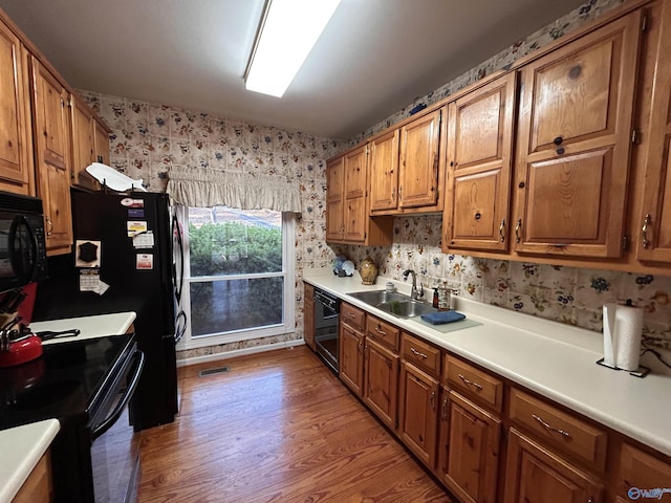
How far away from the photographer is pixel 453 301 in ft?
7.00

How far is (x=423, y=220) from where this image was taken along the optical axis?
8.32ft

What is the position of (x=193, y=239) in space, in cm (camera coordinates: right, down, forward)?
(-151, -13, 297)

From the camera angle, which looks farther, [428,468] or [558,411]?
[428,468]

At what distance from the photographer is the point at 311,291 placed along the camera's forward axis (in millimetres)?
3244

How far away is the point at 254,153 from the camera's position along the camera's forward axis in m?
3.10

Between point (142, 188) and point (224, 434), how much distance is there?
1910mm

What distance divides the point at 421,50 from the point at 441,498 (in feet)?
8.82

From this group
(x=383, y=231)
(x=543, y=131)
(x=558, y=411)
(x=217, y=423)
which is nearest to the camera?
(x=558, y=411)

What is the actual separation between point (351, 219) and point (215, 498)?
7.74ft

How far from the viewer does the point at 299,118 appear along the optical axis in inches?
115

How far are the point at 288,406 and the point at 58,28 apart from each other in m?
2.93

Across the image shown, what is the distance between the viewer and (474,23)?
158 centimetres

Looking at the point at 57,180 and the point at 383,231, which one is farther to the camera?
the point at 383,231

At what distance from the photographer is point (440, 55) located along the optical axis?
1.86m

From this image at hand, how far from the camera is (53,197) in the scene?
151 centimetres

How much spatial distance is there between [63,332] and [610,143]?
8.98 ft

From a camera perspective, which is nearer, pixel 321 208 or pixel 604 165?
pixel 604 165

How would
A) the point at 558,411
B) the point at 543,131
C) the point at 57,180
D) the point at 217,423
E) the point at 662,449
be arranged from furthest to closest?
the point at 217,423 → the point at 57,180 → the point at 543,131 → the point at 558,411 → the point at 662,449

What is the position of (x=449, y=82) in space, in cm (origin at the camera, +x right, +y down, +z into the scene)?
(90, -134, 221)

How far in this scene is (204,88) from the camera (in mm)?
2312

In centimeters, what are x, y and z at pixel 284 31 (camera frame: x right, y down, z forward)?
(-28, -120, 153)

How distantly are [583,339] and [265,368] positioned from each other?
8.62 ft
